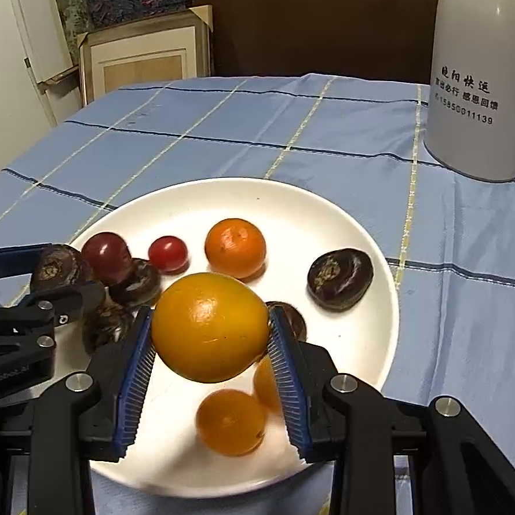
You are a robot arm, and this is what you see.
I want the one farther from the camera, the yellow fruit at 209,321 or the blue checked cloth.
Answer: the blue checked cloth
Does the yellow fruit at 209,321 fit in 2.5 inches of space side to side?
Answer: yes
From the camera, how far is the dark fruit at 341,276, in inches?
Answer: about 8.7 inches
Work out how far the white plate is from the camera's viewpoint. Give it in inches.
Answer: about 6.7 inches
Estimate the real-world distance between the white jug at 489,33 and the dark fruit at 341,276. Give it in inches.
Answer: about 11.1 inches
